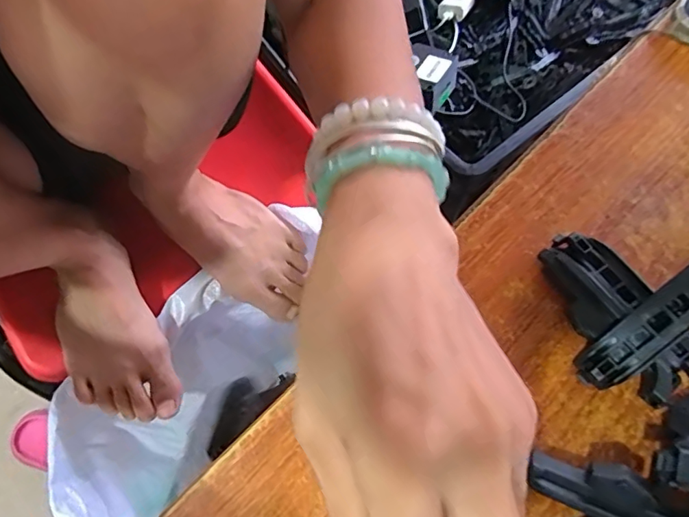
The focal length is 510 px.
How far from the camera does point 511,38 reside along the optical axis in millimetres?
738

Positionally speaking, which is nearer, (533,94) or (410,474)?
(410,474)

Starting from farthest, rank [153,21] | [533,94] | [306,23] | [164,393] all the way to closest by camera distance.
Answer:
[533,94] > [164,393] > [306,23] > [153,21]

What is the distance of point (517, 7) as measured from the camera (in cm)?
77.6

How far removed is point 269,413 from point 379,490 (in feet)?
0.323

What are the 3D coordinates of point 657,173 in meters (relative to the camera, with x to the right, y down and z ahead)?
(0.159, -0.043, 0.260)

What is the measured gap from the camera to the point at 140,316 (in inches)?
16.15

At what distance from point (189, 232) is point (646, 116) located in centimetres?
33.8

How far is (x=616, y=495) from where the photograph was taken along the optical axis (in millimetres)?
182

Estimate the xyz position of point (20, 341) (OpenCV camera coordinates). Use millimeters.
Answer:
(-269, 69, 418)

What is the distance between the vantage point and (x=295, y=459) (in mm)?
207

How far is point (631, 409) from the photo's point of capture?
215mm

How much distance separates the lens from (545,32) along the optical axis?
75.3 centimetres

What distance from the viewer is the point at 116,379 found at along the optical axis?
404 millimetres

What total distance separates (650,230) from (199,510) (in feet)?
0.787

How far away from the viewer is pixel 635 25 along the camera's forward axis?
0.753 meters

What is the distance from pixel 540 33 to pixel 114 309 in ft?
2.294

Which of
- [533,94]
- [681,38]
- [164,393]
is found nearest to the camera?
[681,38]

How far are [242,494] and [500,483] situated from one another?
116 mm

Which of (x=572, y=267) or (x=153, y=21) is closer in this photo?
(x=153, y=21)

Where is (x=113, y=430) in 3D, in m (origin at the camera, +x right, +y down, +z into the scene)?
(-0.209, 0.156, 0.456)

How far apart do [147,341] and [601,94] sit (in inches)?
14.17

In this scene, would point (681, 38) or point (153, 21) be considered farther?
point (681, 38)
